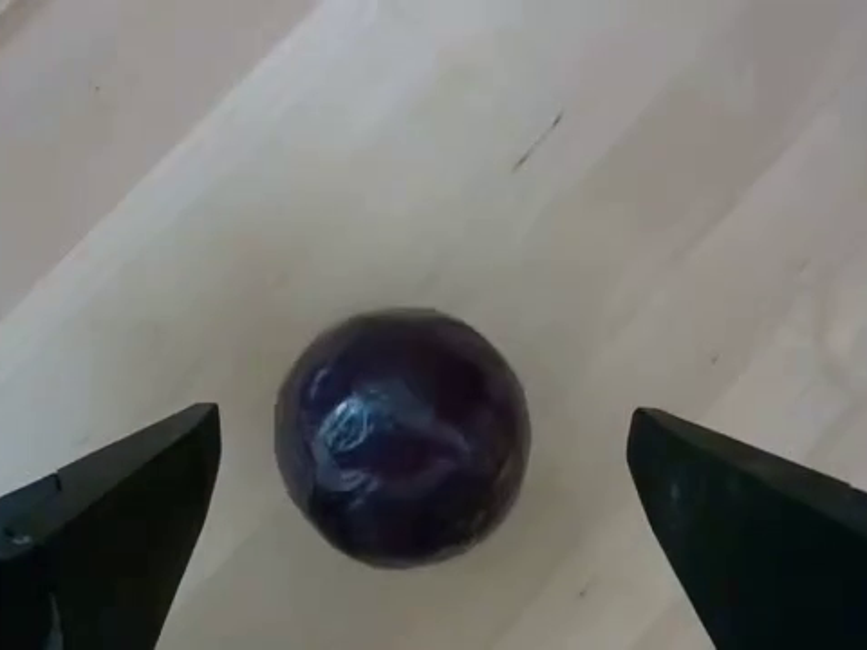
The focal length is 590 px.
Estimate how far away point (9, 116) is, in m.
0.151
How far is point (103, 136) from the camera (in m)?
0.156
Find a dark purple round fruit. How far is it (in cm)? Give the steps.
Pixel: (403, 417)
Endpoints: (402, 311), (402, 566)
Span in pixels = 566 − 311 = 255 px
Real span ≈ 6.2 cm
Depth = focal length × real span / span in pixels = 590 × 6.2 / 255 = 14.3 cm
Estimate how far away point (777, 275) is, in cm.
20.9
